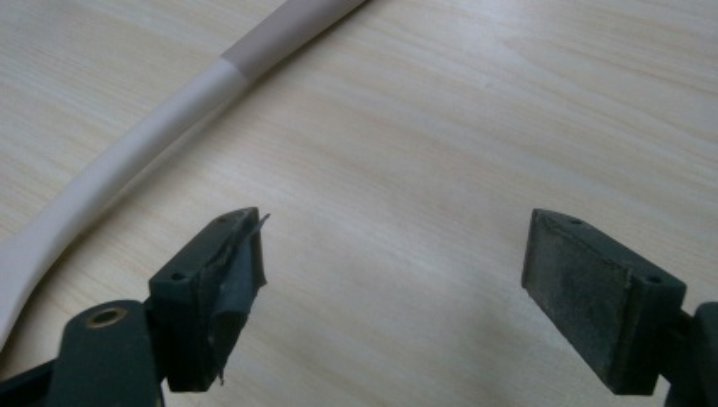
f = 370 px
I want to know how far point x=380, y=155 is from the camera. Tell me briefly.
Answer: Around 14.3cm.
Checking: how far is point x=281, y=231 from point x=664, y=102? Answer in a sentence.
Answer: My estimate is 16.3cm.
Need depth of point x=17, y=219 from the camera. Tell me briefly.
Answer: Looks like 13.4cm.
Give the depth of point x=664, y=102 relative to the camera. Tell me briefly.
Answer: 15.1cm or so.
